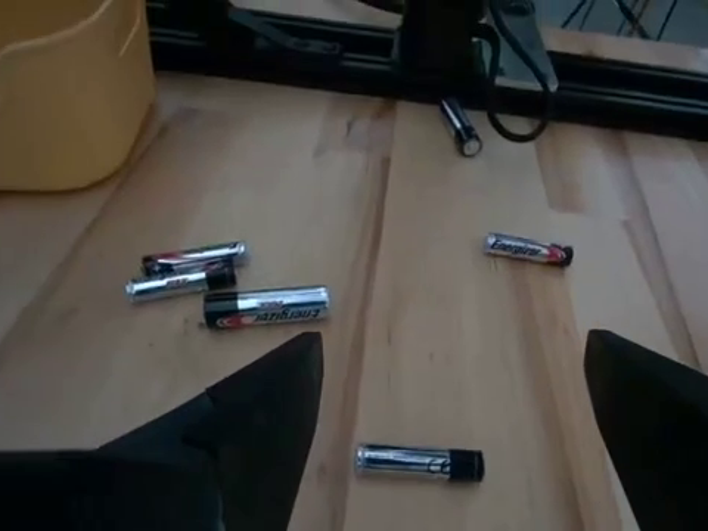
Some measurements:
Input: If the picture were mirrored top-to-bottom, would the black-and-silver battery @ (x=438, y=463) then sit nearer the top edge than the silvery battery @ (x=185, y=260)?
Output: yes
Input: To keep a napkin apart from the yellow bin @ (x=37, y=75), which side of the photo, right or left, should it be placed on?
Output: right
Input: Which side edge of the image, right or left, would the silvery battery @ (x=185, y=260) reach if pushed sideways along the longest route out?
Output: right
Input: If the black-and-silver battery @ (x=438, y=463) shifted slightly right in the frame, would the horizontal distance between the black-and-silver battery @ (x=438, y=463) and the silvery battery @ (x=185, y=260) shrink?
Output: no
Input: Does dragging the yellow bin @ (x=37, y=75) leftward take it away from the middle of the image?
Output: yes
